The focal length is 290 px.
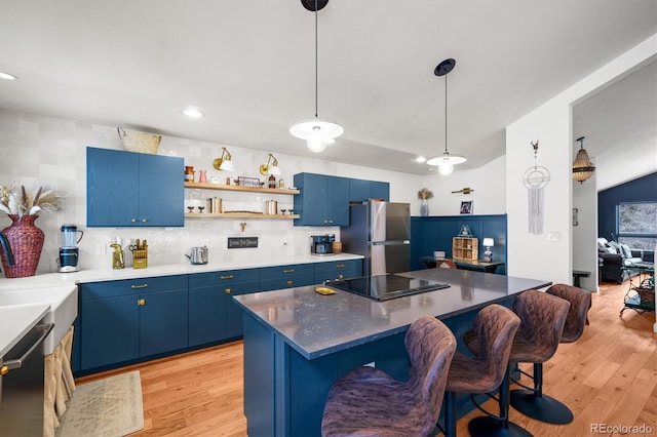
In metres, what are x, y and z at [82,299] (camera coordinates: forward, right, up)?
(2.42, -2.08, -0.68)

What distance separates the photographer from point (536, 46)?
2.63 meters

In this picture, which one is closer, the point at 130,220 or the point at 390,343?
the point at 390,343

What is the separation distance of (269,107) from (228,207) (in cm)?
152

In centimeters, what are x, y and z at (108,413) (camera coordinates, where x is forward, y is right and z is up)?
(203, -156, -138)

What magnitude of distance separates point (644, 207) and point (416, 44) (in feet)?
31.9

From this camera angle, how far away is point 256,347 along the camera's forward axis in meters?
1.62

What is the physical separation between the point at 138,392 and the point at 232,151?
2.71m

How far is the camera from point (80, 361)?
2.43 metres

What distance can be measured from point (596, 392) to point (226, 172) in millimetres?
4266

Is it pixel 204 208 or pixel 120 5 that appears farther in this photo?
pixel 204 208

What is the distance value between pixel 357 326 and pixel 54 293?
234 cm

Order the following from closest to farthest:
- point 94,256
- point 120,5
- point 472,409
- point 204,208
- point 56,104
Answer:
point 120,5, point 472,409, point 56,104, point 94,256, point 204,208

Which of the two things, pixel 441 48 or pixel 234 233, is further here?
pixel 234 233

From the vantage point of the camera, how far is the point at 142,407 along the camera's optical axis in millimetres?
2100

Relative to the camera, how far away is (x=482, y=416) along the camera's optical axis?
1976mm

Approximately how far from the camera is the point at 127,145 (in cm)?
288

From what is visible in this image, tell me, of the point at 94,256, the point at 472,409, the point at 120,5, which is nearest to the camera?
the point at 120,5

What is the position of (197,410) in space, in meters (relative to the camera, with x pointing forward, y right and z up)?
(2.08, -0.95, -1.40)

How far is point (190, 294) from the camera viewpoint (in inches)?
114

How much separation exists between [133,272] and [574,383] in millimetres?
4101

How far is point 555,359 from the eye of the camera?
9.50ft

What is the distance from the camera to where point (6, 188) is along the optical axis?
2404mm
